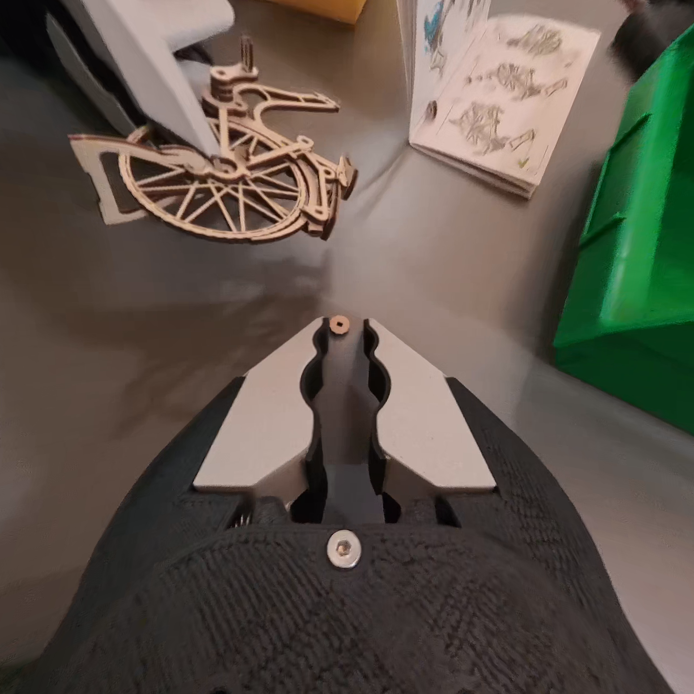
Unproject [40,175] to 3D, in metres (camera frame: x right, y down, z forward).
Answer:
(-0.178, -0.100, 0.169)

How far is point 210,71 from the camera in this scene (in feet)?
0.389

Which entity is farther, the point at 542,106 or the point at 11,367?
the point at 542,106

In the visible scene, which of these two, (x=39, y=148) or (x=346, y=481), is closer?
(x=346, y=481)

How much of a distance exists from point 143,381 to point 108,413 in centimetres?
2.0

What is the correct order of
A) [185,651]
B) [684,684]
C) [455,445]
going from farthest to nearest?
[684,684] → [455,445] → [185,651]

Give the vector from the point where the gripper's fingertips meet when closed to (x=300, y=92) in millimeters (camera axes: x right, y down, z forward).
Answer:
(-33, -167, 53)

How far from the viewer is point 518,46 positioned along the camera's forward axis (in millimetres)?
221

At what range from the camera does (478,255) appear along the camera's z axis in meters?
0.177

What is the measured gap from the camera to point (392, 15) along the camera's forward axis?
239 mm

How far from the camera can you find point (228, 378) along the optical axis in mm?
144

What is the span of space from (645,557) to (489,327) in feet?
0.410

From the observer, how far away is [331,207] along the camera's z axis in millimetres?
119

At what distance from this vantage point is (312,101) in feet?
0.510

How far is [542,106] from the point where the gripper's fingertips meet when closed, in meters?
0.210

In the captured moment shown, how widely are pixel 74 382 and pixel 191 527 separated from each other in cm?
13.0

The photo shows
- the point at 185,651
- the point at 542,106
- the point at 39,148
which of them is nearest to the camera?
the point at 185,651

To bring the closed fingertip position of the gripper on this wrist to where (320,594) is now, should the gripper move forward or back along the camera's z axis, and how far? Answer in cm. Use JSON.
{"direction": "back", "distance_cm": 10.8}

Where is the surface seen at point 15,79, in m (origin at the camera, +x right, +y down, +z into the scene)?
(-0.215, -0.173, 0.189)

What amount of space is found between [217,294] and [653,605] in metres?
0.250

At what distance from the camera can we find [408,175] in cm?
19.1

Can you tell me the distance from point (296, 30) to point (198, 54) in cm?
14.7

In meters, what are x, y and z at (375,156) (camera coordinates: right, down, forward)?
(0.019, -0.126, 0.193)

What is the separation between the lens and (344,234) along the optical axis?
0.174 metres

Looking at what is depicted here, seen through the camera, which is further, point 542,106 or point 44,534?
point 542,106

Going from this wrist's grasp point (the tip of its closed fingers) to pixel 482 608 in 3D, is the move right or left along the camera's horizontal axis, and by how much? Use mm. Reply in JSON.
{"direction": "right", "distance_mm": 21}

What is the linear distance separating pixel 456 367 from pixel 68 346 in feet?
0.642
